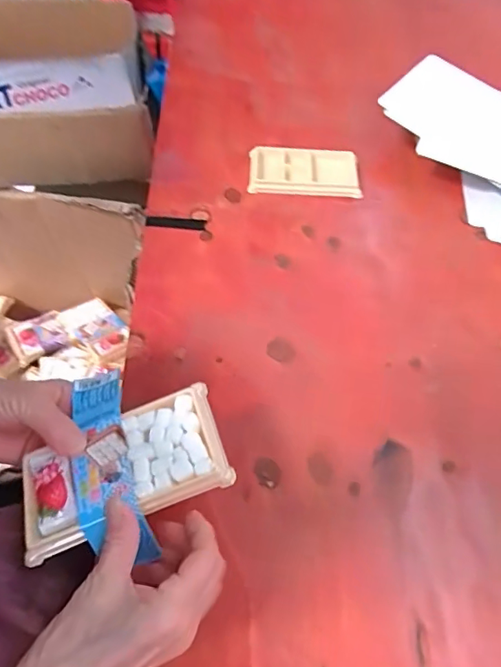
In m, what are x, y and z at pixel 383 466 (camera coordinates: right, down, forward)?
(0.114, 0.115, 0.372)

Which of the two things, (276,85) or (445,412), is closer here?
(445,412)

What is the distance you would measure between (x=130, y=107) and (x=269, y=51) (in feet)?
2.102

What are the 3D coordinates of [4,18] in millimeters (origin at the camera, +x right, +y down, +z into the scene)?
(-678, -881, 1509)

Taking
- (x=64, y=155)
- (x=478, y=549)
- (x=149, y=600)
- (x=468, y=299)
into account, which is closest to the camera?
(x=149, y=600)

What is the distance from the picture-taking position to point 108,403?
351 mm

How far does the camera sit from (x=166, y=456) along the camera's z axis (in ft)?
1.036

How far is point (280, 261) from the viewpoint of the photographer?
518 mm

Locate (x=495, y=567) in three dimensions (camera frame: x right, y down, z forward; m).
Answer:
(0.190, 0.182, 0.319)

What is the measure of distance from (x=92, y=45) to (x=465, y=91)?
45.50 inches

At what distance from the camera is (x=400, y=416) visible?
0.400 meters

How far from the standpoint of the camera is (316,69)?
31.03 inches

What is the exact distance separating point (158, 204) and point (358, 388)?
33.0cm

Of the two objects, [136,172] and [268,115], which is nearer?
[268,115]

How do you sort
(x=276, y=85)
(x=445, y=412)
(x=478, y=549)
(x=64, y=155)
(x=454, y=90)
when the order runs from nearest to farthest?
(x=478, y=549)
(x=445, y=412)
(x=454, y=90)
(x=276, y=85)
(x=64, y=155)

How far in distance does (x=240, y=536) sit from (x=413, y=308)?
0.280 meters

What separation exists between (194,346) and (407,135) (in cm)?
39.4

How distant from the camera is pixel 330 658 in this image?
0.296 metres

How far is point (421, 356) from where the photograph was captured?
436 millimetres

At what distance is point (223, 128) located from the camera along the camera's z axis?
2.232ft

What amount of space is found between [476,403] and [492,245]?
0.223 m

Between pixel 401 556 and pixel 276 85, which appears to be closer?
pixel 401 556

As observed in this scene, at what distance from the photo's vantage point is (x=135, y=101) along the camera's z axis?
139.1 cm
